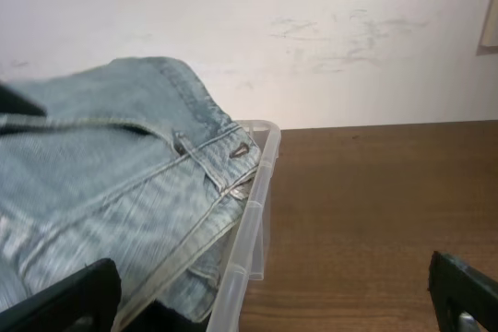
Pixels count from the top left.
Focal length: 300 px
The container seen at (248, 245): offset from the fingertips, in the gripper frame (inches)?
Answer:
left by 0.3, down by 1.4, forward by 2.2
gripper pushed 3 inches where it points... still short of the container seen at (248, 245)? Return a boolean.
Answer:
false
